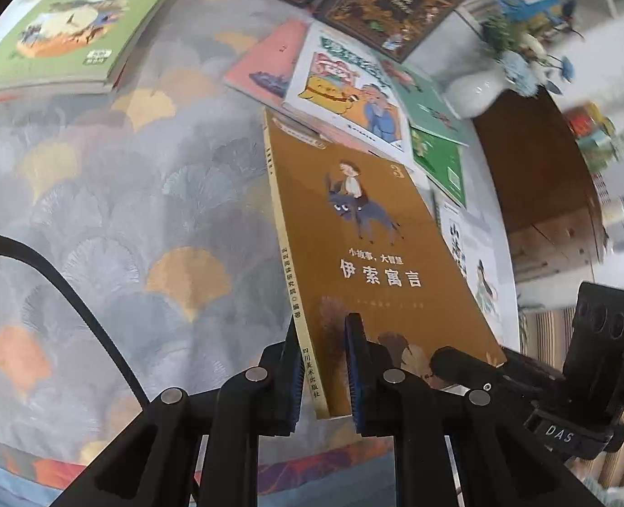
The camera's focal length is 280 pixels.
> Work out whether point (465, 169) or point (243, 300) is the more distant one.
When point (465, 169) and point (243, 300) are compared by camera distance, the farther is point (465, 169).
> Camera distance of the brown book at (366, 238)?
From where the picture was taken, the brown book at (366, 238) is about 0.186 metres away.
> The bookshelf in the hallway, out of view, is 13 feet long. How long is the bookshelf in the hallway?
13 feet
> How far does point (180, 176) lie from the point of view of this shot?
Point (180, 176) appears at a camera distance of 0.180 metres.
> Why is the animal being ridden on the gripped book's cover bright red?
It's not red, it's blue
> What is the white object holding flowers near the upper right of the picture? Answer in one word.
Vase
> Which object, point (345, 103) or point (204, 205), has more distance to the camera?
For point (345, 103) versus point (204, 205), the deeper object is point (345, 103).
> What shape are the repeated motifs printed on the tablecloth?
Scallops, like fans
